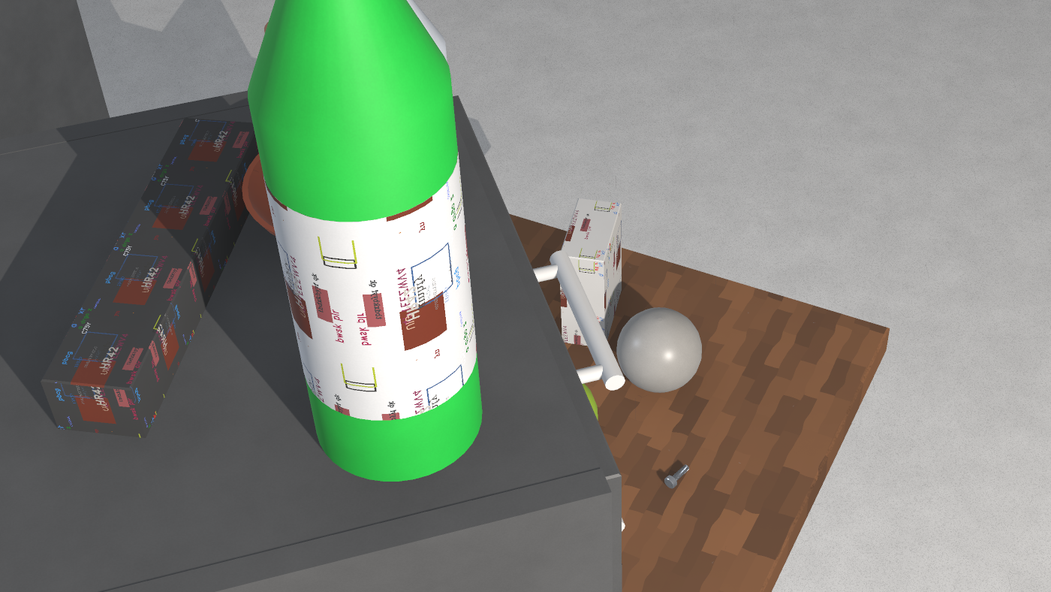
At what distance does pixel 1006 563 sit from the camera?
1.989m

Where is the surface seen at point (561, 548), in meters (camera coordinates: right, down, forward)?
(0.016, 0.111, 0.685)

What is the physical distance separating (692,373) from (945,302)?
49.18 inches

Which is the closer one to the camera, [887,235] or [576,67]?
[887,235]

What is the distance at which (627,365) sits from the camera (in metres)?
1.197

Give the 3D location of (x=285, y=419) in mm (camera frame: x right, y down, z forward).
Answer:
(-110, 57, 708)

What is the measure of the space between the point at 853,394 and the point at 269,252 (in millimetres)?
583

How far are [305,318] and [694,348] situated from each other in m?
0.608

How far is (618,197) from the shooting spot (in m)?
2.552

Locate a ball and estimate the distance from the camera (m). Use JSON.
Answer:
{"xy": [659, 350], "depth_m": 1.181}

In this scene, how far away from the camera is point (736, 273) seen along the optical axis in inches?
94.75

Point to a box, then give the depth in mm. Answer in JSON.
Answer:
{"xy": [154, 285], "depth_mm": 730}

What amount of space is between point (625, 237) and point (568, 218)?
0.104 meters

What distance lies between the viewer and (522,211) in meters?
2.538

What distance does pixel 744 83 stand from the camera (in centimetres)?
276.7

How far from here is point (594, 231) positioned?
1.225 m

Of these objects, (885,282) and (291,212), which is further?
(885,282)

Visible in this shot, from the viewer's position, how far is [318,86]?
54.5 centimetres
